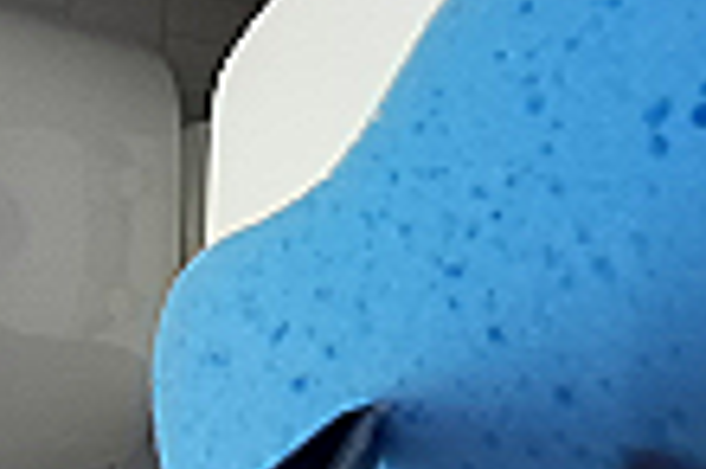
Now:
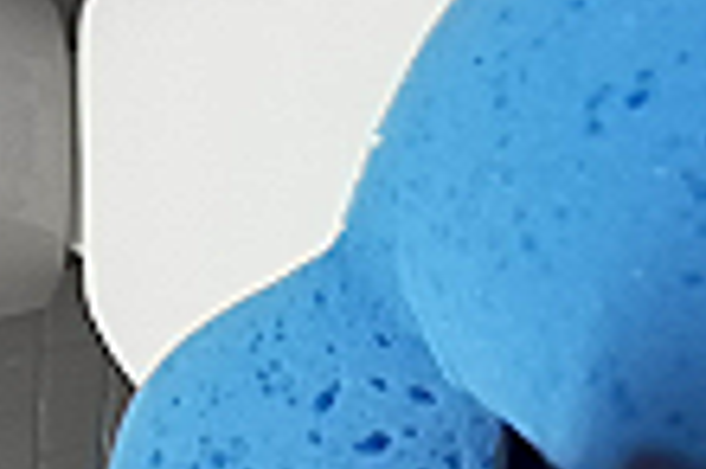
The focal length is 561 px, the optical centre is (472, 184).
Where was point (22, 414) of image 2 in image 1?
out of view
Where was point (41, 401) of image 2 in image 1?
out of view
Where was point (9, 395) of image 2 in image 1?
out of view
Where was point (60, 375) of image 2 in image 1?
out of view
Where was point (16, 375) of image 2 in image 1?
out of view
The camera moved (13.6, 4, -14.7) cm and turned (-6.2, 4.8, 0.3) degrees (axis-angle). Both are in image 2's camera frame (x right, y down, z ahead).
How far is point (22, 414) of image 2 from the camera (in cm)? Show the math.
Match in image 1: out of view, so can't triangulate
Depth ≈ 73.1 cm
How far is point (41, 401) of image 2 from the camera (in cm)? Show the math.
Match in image 1: out of view, so can't triangulate
Depth ≈ 74.7 cm
